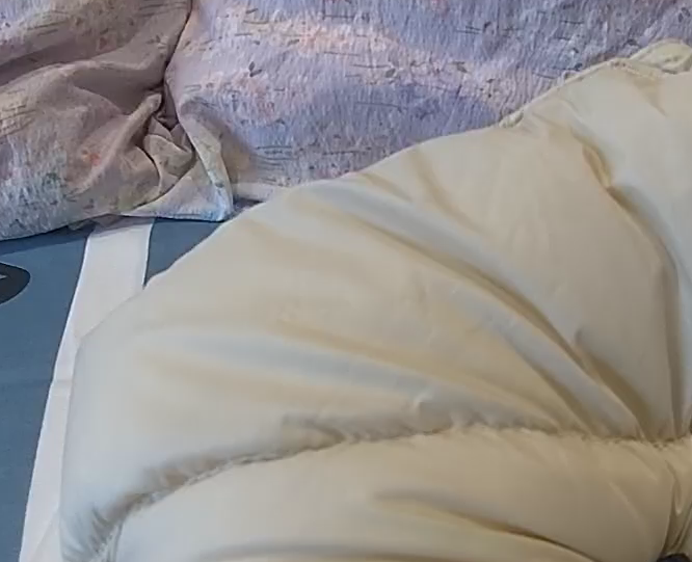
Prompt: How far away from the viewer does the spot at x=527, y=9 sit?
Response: Approx. 235mm

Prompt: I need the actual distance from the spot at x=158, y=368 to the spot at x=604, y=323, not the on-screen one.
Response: Approx. 74mm

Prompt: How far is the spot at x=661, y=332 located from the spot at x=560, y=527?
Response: Approx. 40mm

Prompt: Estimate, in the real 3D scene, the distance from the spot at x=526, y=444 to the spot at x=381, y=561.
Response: Approx. 28mm

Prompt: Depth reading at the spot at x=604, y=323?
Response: Approx. 99mm

